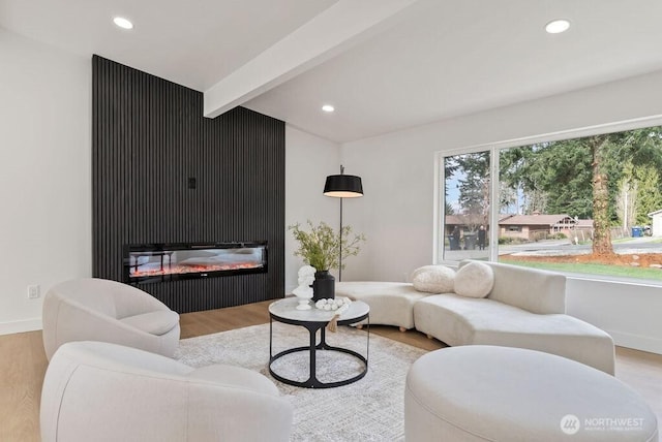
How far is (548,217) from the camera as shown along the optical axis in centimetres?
416

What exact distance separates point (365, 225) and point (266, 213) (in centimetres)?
176

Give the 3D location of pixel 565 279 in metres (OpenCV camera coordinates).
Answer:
(2.10, 0.52, 3.17)

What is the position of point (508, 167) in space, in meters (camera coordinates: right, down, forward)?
(2.27, -0.68, 4.51)

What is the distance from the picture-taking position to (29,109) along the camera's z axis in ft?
11.9

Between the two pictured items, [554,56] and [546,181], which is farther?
[546,181]

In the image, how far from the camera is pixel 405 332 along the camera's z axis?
12.6 ft

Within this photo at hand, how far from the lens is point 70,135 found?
12.7 feet

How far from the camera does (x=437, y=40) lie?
300cm

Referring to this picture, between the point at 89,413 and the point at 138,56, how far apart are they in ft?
12.5

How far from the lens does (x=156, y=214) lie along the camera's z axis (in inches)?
167

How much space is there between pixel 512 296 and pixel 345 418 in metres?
2.25

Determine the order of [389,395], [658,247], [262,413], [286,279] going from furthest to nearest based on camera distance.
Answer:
[286,279], [658,247], [389,395], [262,413]

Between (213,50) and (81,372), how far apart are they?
3.26 meters

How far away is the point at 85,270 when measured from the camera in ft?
13.0

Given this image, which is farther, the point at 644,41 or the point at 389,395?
the point at 644,41

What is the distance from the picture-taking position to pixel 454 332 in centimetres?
316

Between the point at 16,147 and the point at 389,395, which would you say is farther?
the point at 16,147

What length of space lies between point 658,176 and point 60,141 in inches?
241

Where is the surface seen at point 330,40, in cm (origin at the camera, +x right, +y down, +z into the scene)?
(0, -145, 283)

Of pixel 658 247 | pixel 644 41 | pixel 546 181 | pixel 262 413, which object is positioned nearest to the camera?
pixel 262 413

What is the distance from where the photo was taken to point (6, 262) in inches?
139

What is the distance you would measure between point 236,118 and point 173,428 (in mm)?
4491
